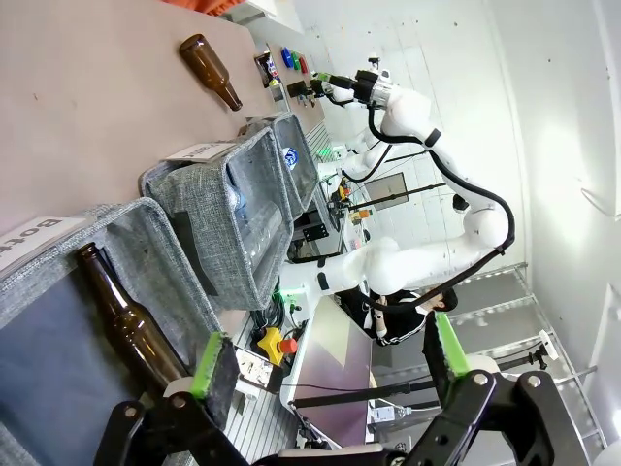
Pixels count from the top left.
**Can you see whether point (588, 168) or the Bottle basket at (147, 252) is farther from the camera?
A: the Bottle basket at (147, 252)
B: point (588, 168)**
B: point (588, 168)

**in the picture how much farther away point (242, 142) is than the brown bottle at (131, 321)
A: 21.2 cm
B: 14.9 cm
C: 30.1 cm
D: 10.5 cm**
A: 21.2 cm

**What is the distance between the camera and point (586, 321)?
A: 213.8 cm
B: 320.5 cm**
A: 213.8 cm

**Verify: point (172, 183) has smaller depth from the camera than point (322, 338).
A: No
B: Yes**
B: Yes

**Is it more than 500 cm from the camera to point (487, 449)?
A: Yes
B: No**
B: No

**How far does point (573, 318) lie from the point of view of this shot?
A: 235.7 cm
B: 442.7 cm**
A: 235.7 cm

